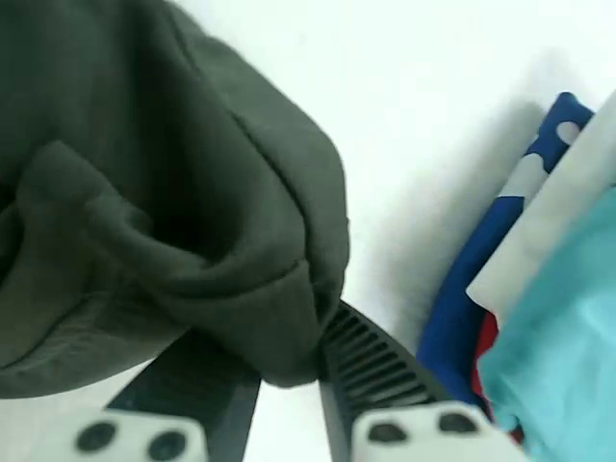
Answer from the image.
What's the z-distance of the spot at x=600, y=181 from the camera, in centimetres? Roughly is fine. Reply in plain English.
The camera is 16 centimetres from the spot at x=600, y=181.
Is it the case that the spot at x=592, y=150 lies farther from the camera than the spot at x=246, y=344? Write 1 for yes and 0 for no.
1
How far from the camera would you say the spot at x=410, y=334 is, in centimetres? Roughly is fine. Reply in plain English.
19 centimetres or so.
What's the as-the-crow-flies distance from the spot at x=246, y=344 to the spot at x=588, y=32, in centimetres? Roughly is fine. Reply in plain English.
Roughly 22 centimetres in a straight line.
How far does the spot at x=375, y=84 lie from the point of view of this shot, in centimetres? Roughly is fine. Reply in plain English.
About 19 centimetres.
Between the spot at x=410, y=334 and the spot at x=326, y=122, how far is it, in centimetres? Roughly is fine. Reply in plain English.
It comes to 10 centimetres.
